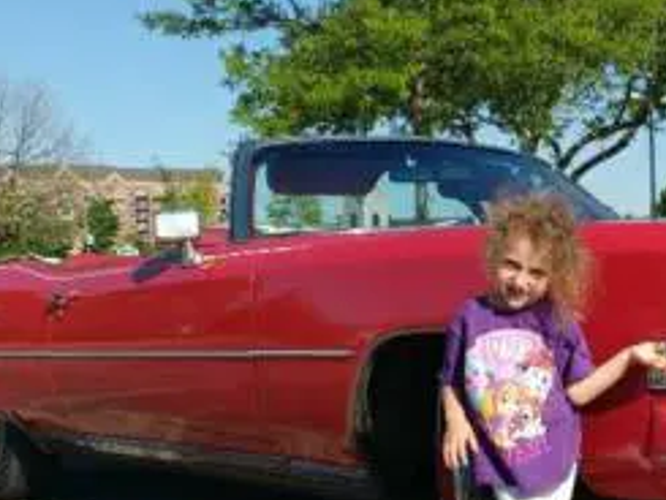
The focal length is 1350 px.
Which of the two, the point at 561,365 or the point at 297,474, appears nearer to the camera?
the point at 561,365

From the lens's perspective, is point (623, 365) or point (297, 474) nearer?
point (623, 365)

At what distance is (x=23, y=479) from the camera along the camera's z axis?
6.62 meters

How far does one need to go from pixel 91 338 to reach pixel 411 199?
145 cm

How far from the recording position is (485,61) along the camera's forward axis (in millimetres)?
22255

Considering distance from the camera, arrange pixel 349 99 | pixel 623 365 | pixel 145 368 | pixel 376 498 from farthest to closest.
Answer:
1. pixel 349 99
2. pixel 145 368
3. pixel 376 498
4. pixel 623 365

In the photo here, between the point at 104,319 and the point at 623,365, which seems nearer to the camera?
the point at 623,365

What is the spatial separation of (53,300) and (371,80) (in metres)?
16.3

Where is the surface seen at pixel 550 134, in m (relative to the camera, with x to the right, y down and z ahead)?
(4.45, -2.38, 27.51)

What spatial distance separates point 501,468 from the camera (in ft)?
10.5

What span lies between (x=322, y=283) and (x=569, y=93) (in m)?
24.3

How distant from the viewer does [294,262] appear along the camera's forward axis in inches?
178

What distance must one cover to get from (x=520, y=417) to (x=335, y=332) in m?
1.16

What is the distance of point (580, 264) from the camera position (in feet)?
10.6

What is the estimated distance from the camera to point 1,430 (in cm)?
664

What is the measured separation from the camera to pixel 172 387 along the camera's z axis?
16.6 feet

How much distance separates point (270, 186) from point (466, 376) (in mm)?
1958

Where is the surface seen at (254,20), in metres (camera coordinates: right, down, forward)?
(-1.37, -4.10, 24.84)

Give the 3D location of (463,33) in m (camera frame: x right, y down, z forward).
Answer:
(2.14, -3.53, 22.19)

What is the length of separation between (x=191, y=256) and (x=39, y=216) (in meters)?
46.5

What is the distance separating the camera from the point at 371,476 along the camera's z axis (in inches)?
167

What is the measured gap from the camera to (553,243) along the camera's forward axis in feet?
10.5

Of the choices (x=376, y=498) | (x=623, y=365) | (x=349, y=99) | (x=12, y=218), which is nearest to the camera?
(x=623, y=365)
